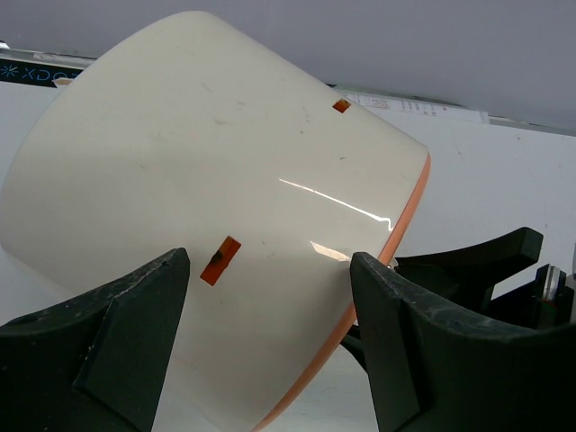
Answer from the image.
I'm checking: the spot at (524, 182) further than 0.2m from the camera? Yes.
